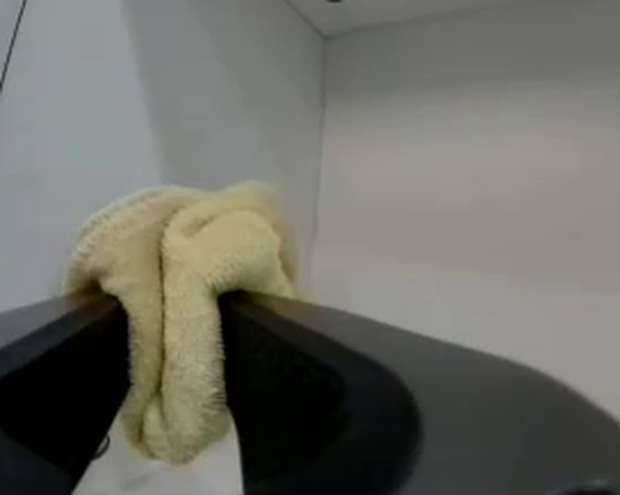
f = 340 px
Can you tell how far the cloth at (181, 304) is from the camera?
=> 3.7 inches
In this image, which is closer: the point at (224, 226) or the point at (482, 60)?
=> the point at (224, 226)
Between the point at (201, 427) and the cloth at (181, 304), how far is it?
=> 1.5 inches
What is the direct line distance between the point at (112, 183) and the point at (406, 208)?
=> 8.0 inches
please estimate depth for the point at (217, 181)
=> 6.6 inches
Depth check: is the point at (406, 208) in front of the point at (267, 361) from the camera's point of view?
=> nope
